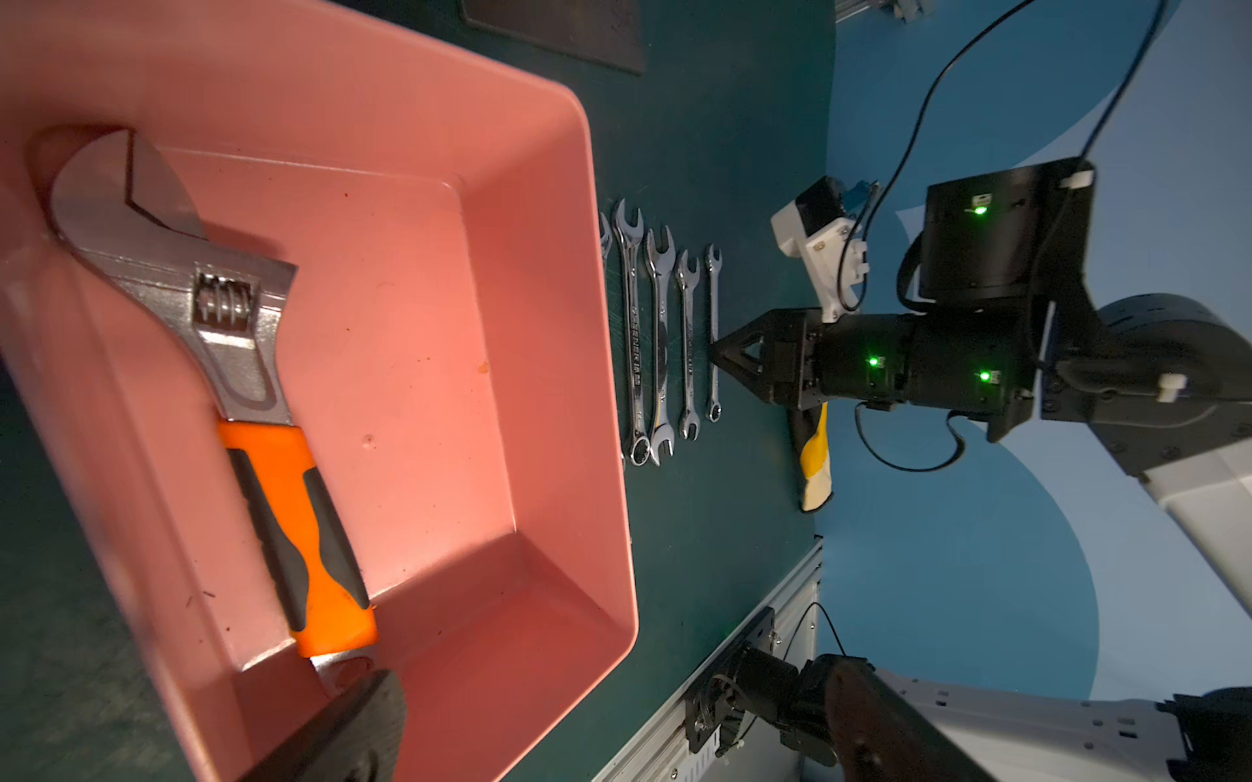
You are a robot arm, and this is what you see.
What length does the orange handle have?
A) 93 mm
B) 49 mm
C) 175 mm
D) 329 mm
A

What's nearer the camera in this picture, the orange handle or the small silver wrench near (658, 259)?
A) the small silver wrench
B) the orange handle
B

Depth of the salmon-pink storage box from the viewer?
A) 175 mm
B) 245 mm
A

